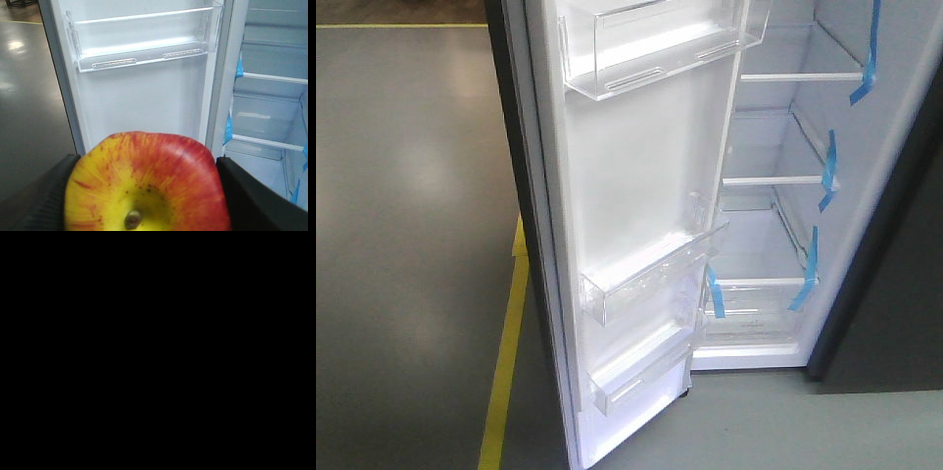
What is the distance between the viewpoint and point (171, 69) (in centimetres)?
59.1

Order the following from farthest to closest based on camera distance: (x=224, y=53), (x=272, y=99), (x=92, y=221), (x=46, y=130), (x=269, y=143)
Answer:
1. (x=46, y=130)
2. (x=272, y=99)
3. (x=269, y=143)
4. (x=224, y=53)
5. (x=92, y=221)

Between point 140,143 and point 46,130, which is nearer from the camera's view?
point 140,143

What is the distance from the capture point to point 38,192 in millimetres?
82

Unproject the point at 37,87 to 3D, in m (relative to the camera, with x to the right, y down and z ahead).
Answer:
(-1.198, -0.286, 2.622)

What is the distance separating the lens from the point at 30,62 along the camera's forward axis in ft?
10.362

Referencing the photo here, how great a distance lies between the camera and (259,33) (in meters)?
1.066

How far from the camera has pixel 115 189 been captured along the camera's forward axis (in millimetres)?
91

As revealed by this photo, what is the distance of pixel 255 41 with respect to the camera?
108.2cm

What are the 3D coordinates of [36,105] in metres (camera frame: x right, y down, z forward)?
(-1.084, -0.094, 2.354)

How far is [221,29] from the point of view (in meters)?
0.574

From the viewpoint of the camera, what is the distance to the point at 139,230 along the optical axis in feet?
0.302

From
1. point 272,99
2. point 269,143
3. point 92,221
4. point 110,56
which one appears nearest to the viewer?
point 92,221

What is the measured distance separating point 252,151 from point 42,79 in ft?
7.583

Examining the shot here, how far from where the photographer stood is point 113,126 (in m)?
0.629

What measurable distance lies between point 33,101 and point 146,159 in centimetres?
259.1

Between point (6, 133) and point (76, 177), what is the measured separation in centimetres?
226.3

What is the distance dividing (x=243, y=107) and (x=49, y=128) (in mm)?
1523

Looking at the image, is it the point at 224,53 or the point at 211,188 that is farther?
the point at 224,53

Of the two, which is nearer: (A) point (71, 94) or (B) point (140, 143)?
(B) point (140, 143)

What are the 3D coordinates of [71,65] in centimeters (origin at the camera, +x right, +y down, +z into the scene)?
(-15.7, -9.6, 48.2)

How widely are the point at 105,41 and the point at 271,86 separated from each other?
0.923 meters

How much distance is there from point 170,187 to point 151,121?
1.860 ft
